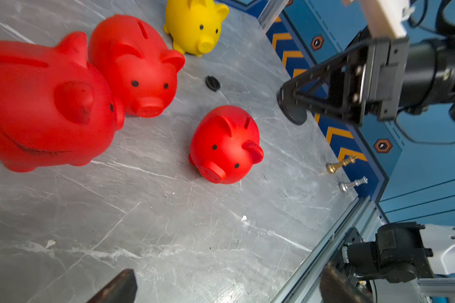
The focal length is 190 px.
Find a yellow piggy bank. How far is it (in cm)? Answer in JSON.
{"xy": [194, 18], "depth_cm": 34.8}
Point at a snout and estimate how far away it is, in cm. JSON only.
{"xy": [147, 107], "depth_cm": 24.2}
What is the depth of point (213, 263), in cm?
27.5
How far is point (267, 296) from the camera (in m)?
0.30
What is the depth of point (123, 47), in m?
0.20
